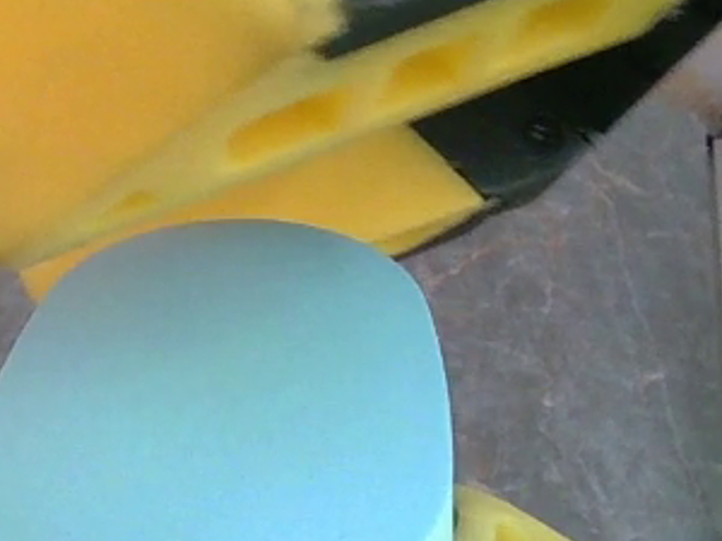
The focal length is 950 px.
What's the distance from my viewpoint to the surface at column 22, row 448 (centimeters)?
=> 7.4 cm.
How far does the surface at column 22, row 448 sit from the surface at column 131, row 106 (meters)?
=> 0.030 m.
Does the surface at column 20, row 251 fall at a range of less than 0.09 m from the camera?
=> Yes.
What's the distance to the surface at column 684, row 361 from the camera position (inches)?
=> 18.2 in.
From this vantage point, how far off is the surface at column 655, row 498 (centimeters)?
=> 40.5 cm.
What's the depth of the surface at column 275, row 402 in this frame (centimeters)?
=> 7.9 cm.
